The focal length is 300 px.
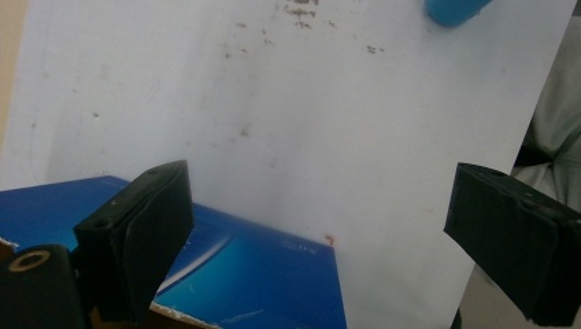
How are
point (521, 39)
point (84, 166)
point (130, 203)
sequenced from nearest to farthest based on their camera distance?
point (130, 203) → point (521, 39) → point (84, 166)

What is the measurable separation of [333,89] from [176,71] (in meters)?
0.155

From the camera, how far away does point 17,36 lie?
297mm

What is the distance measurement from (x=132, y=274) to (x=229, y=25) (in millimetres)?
270

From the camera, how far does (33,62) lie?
0.299 meters

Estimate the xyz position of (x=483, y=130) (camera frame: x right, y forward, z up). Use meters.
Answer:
(0.183, 0.278, 0.031)

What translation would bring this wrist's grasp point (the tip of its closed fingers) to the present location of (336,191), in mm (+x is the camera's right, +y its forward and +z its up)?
(36, 179, -20)

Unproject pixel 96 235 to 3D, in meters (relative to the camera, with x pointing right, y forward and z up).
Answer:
(-0.039, 0.059, -0.014)

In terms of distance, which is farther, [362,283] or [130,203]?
[362,283]

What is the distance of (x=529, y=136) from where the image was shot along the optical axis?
44.2 centimetres

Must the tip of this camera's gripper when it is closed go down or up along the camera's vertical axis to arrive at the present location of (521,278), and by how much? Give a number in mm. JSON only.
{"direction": "down", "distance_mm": 19}

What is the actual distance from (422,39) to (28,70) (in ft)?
1.285

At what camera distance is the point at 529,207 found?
0.064 metres

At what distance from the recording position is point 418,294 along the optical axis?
29.7cm

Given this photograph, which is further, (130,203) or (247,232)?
(247,232)

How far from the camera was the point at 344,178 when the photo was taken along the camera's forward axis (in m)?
0.290

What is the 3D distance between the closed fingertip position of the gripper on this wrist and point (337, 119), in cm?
18.3

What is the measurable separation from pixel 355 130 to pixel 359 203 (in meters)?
0.071

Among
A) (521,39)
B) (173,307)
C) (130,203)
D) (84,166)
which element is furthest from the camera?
(84,166)

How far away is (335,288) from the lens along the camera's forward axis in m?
0.215

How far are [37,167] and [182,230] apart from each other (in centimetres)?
32.1

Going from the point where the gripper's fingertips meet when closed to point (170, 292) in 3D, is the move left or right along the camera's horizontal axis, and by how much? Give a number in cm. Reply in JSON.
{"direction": "left", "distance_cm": 7.6}

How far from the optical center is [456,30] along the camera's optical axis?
0.271 meters

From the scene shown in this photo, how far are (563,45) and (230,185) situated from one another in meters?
0.455

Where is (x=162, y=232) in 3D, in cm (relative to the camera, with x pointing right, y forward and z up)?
(-3.3, 7.8, -1.8)

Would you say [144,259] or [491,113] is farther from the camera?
[491,113]

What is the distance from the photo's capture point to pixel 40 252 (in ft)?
0.199
